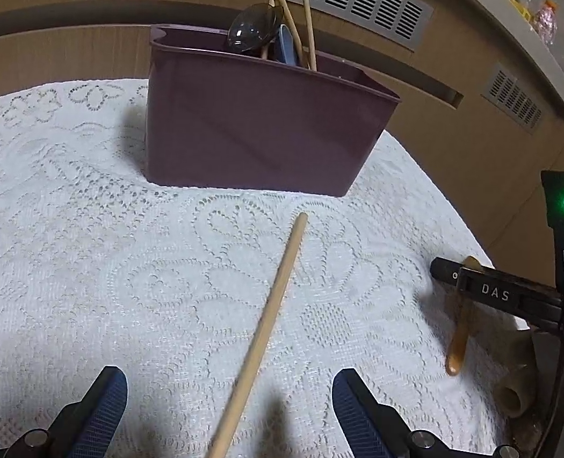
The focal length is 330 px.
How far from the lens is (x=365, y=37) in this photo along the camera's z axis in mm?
373

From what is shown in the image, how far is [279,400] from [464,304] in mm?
200

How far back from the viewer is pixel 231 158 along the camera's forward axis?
0.23 meters

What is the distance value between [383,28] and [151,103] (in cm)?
34.0

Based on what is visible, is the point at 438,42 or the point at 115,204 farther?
the point at 438,42

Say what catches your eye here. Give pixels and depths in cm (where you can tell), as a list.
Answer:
- single wooden chopstick (248, 369): 15.0 cm
- white lace cloth (11, 261)
- purple bin (258, 128): 21.9 cm

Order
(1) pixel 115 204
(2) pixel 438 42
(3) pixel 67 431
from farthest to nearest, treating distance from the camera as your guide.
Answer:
1. (2) pixel 438 42
2. (1) pixel 115 204
3. (3) pixel 67 431

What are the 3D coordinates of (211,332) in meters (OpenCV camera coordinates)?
(-0.035, 0.053, 0.160)

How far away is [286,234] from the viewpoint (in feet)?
0.77

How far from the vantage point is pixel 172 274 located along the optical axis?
0.584 feet

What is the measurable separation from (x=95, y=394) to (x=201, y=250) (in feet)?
0.41

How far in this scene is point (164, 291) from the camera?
168 millimetres

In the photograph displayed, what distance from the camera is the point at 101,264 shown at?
16.5 centimetres

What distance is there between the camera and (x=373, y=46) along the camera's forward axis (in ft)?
1.26

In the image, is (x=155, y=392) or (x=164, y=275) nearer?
(x=155, y=392)

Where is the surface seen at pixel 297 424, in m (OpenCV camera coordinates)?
(0.011, 0.093, 0.139)

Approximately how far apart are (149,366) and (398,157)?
1.309ft

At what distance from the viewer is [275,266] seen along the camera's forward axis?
8.23 inches
